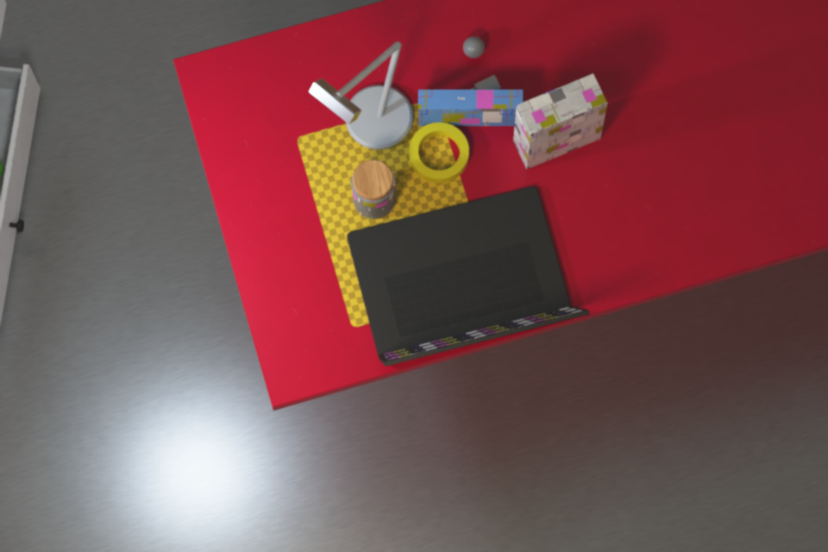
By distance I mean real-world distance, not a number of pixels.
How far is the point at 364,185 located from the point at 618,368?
1007 millimetres

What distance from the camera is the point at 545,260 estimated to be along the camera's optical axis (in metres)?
4.148

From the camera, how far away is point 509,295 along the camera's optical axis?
413.1 cm

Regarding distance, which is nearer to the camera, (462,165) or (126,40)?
(462,165)

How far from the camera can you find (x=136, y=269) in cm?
493.7

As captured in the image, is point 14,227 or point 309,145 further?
point 14,227

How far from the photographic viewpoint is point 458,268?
414.6 centimetres

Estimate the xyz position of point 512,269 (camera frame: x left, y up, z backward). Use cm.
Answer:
(-17.6, 1.2, -414.4)

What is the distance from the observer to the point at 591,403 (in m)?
4.846

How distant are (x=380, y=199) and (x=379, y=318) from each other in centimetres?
21.3

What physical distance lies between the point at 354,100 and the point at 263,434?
912mm

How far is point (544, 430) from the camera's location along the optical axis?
4831mm

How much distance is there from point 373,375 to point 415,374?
0.764 m

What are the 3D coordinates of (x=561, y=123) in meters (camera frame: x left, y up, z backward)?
(-0.258, 0.265, -4.042)

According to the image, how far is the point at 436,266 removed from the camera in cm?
414.6

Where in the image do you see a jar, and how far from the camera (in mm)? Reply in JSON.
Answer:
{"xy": [373, 189], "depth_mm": 4074}

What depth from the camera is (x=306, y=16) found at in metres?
5.091
